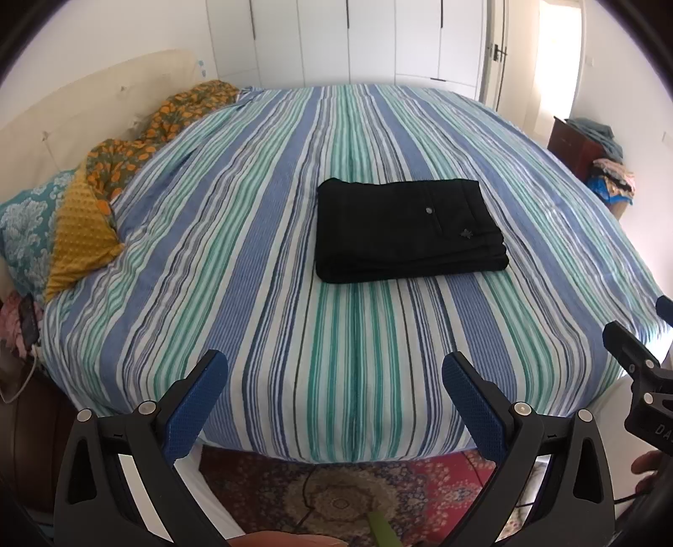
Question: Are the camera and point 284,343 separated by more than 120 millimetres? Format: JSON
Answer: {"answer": true}

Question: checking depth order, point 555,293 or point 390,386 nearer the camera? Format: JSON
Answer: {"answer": "point 390,386"}

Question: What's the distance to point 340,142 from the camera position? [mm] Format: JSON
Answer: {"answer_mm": 649}

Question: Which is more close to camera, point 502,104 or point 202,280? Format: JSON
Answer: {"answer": "point 202,280"}

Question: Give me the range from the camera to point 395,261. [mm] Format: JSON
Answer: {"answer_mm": 331}

